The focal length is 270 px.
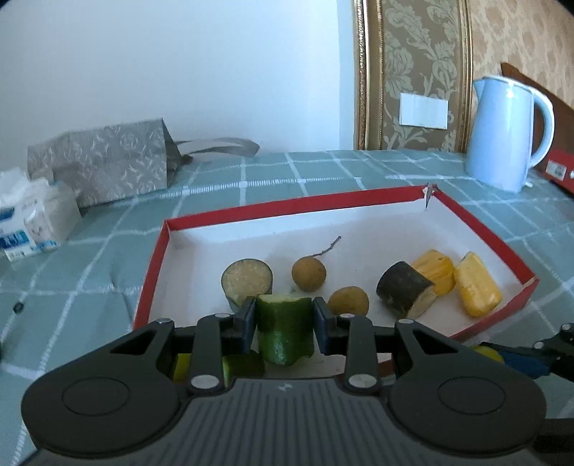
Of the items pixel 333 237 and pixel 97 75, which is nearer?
pixel 333 237

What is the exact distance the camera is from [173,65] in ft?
1.755

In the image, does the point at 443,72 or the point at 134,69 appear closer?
the point at 134,69

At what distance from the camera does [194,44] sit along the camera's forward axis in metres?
0.518

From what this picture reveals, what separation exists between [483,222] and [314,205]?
24.9cm

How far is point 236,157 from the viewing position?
0.532m

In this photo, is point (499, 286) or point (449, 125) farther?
point (449, 125)

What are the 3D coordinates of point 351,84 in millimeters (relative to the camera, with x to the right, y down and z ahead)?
(164, -381, 570)

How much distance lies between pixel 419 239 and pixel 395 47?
22.16 inches

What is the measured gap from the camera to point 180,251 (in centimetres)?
25.9

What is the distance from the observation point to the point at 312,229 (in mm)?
285

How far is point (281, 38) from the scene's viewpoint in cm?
54.7

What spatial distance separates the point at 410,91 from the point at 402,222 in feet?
1.678

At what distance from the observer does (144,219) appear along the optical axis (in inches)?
12.95

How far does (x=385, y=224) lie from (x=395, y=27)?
22.91 inches

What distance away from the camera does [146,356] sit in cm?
6.6

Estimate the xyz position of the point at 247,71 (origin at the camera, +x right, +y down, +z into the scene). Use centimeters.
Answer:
(-9.5, -42.4, 58.1)
